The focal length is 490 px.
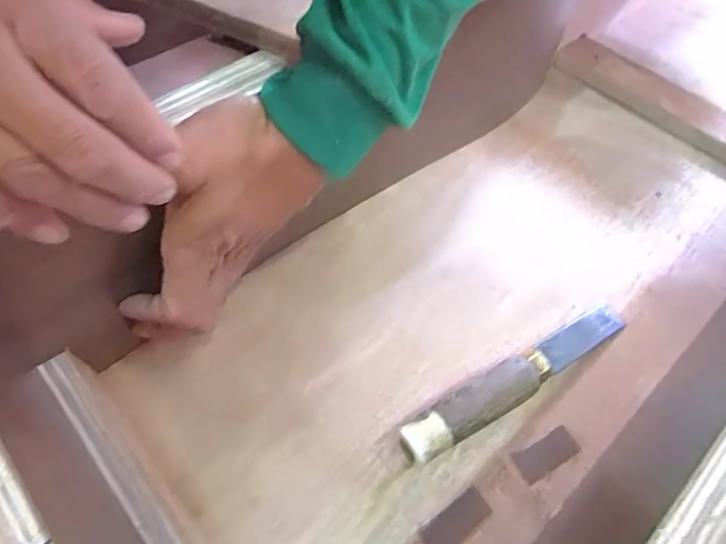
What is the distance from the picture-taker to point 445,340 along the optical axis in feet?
1.195

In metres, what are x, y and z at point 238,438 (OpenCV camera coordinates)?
(-0.081, 0.109, 0.319)

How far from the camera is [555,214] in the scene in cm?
44.2

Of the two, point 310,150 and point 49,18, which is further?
point 310,150

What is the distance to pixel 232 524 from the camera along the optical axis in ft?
0.946

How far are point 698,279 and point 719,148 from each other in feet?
0.540

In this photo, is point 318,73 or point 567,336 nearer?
point 318,73

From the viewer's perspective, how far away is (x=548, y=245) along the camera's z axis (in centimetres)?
42.2

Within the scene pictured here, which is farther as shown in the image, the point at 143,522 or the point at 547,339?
the point at 547,339

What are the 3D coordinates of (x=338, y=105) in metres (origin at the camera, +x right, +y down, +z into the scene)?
(-0.012, -0.085, 0.249)

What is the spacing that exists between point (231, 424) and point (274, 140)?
0.188 meters

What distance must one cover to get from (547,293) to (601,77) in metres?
0.302

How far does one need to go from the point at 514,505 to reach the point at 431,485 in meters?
0.052

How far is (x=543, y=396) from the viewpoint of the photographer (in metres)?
0.339

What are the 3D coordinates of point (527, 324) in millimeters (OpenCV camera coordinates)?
(125, 40, 371)

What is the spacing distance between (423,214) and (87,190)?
0.293 metres

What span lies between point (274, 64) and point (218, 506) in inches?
10.63

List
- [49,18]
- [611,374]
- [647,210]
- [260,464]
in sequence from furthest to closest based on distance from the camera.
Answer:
[647,210], [611,374], [260,464], [49,18]

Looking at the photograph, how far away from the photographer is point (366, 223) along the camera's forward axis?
1.375 feet

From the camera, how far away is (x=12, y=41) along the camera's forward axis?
16.3 cm

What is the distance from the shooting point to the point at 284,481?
305 mm

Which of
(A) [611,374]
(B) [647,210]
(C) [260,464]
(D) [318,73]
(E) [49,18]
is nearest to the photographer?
(E) [49,18]

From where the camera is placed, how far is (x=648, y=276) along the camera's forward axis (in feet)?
1.315
